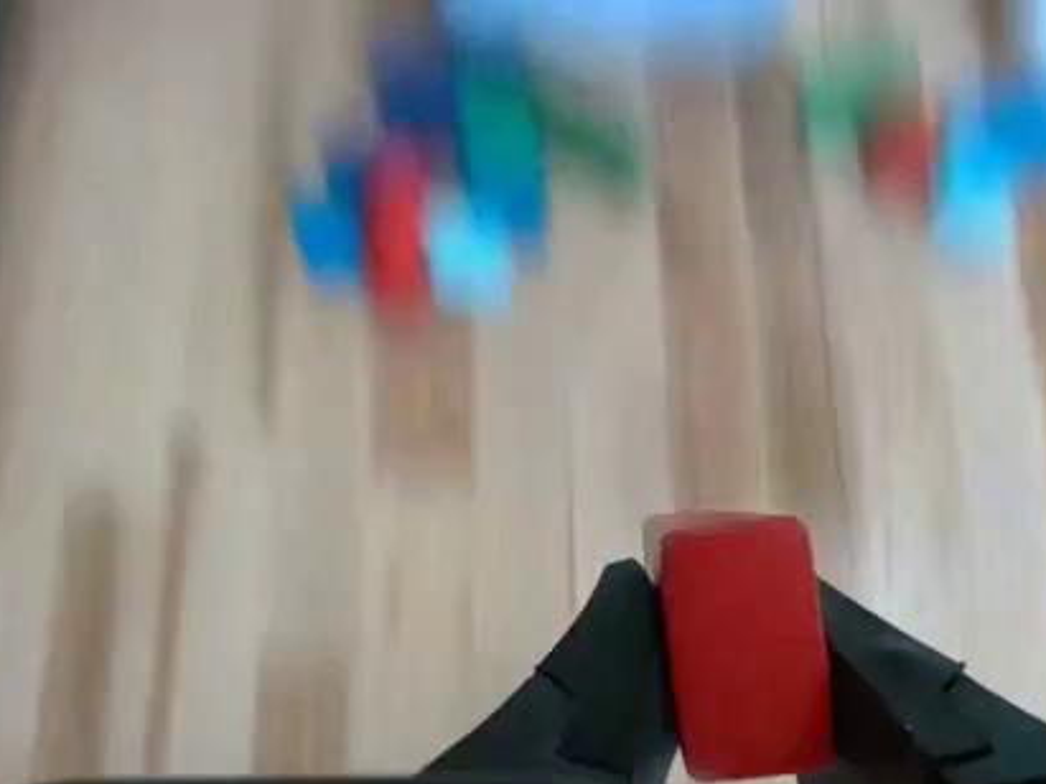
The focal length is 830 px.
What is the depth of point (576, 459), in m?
0.367
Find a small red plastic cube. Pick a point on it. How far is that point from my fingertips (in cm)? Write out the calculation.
Where the fingertips would meet: at (724, 605), depth ~ 10.9 cm
Small red plastic cube: at (731, 642), depth ~ 8.1 cm
Ahead = object depth - fingertip depth = 8.1 - 10.9 = -2.8 cm
Right of the fingertips ~ -0.2 cm
Down from the fingertips ~ -0.1 cm
Straight-line distance = sqrt(ahead**2 + right**2 + down**2) = sqrt((-2.8)**2 + (-0.2)**2 + (-0.1)**2) = 2.8 cm
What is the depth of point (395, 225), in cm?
36.1
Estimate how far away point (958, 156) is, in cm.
40.8
